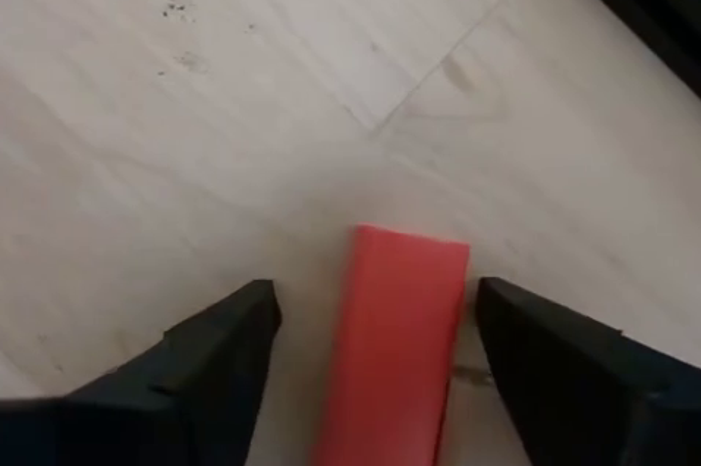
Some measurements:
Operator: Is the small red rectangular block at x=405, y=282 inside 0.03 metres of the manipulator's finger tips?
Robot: Yes
